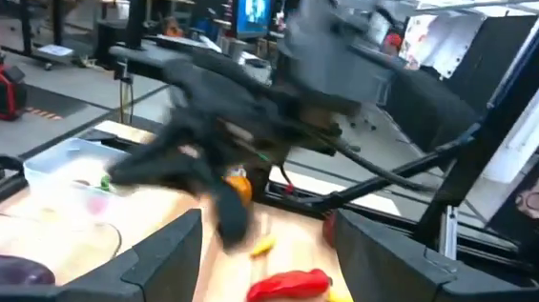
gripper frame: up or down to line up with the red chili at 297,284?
down

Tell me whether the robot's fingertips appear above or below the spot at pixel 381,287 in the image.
above

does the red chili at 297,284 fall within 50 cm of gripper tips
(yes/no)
yes

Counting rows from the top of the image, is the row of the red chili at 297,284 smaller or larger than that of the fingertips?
larger

